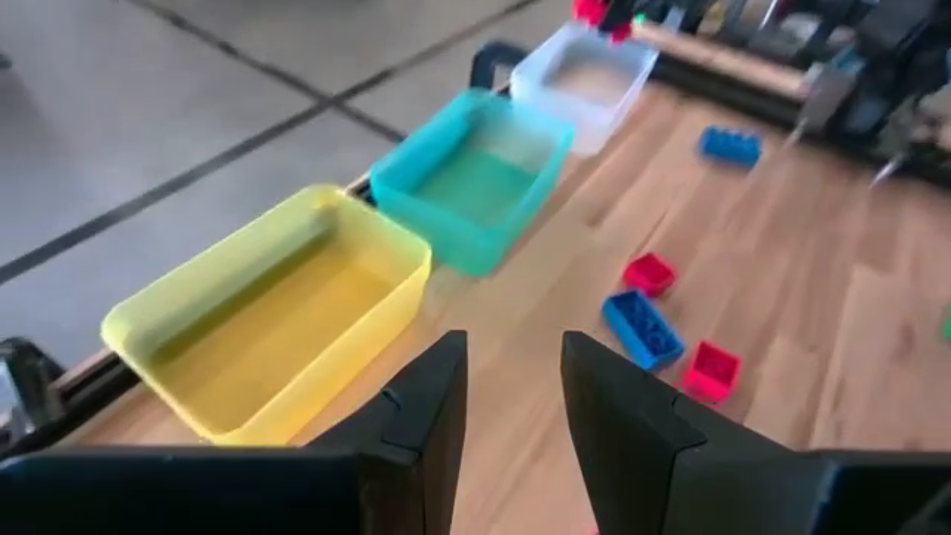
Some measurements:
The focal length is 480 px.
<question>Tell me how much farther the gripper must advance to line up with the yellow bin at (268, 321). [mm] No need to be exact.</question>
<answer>about 239 millimetres</answer>
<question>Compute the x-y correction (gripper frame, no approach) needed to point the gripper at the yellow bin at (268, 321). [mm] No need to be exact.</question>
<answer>left by 174 millimetres, down by 107 millimetres</answer>
